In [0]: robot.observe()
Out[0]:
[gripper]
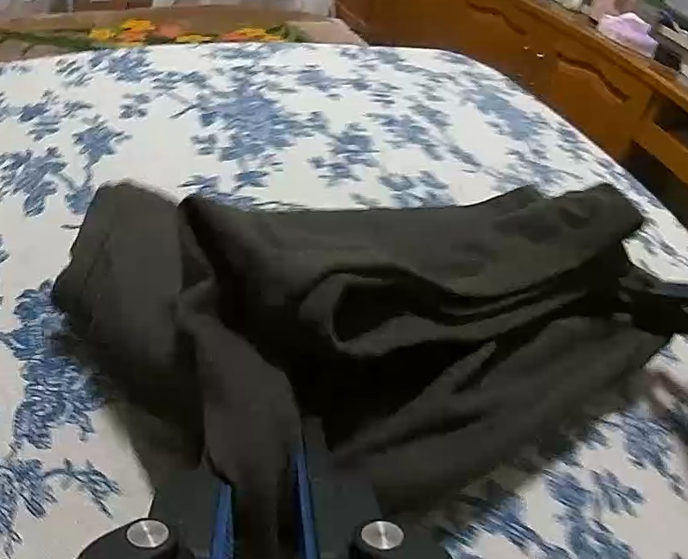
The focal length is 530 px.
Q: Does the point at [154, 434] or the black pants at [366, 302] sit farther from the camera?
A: Of the two, the point at [154, 434] and the black pants at [366, 302], the farther is the point at [154, 434].
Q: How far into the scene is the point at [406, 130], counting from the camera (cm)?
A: The distance from the camera to the point at [406, 130] comes out to 33.5 cm.
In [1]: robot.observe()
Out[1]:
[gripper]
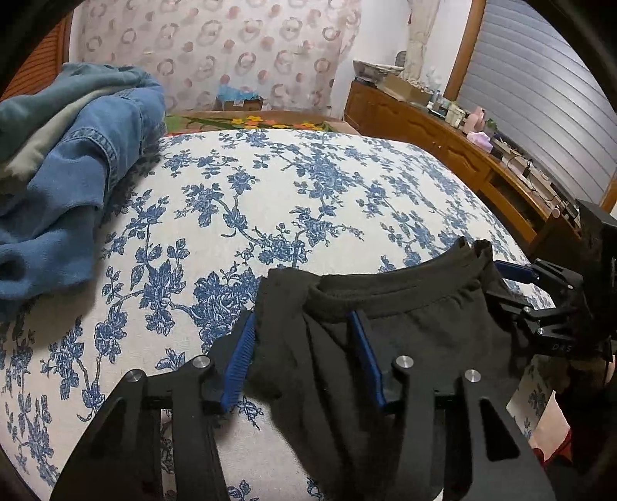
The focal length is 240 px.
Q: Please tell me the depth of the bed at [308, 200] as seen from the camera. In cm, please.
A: The bed at [308, 200] has a depth from the camera of 20.6 cm.
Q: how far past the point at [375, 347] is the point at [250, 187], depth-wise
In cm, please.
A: From the camera, the point at [250, 187] is more distant than the point at [375, 347] by 11.9 cm.
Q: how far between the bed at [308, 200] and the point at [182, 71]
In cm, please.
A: The distance of the bed at [308, 200] from the point at [182, 71] is about 190.6 cm.
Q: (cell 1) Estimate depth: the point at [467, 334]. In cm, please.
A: Measured from the camera, the point at [467, 334] is 13.0 cm away.
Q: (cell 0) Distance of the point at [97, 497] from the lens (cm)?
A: The point at [97, 497] has a depth from the camera of 12.8 cm.
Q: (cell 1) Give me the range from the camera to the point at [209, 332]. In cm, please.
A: The camera is separated from the point at [209, 332] by 11.9 cm.
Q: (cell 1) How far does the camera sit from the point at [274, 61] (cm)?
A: The image puts the point at [274, 61] at a depth of 140.1 cm.
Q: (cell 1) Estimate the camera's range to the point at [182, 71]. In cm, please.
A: Measured from the camera, the point at [182, 71] is 119.6 cm away.
